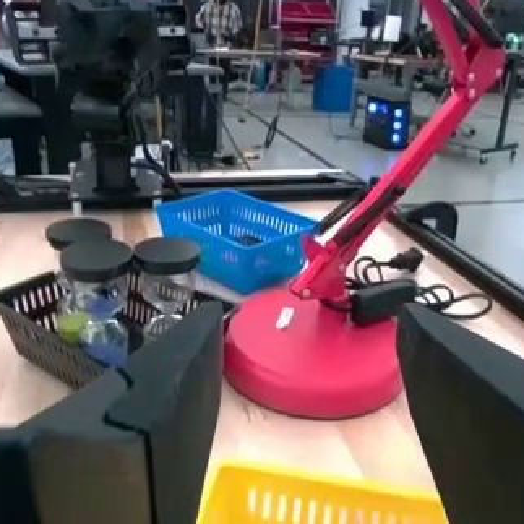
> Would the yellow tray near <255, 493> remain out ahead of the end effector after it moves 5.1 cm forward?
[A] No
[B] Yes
[B] Yes
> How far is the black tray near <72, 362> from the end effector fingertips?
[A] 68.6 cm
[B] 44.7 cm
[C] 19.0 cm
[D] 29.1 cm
[D] 29.1 cm
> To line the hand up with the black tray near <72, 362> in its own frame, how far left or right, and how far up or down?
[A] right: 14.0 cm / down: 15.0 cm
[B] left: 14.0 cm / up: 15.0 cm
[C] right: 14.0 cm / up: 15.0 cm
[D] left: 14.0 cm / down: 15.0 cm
[D] left: 14.0 cm / down: 15.0 cm
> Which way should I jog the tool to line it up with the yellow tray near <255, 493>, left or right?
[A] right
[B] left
[B] left
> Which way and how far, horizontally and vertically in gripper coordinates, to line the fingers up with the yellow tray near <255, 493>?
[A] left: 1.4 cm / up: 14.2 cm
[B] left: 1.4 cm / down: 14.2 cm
[B] left: 1.4 cm / down: 14.2 cm
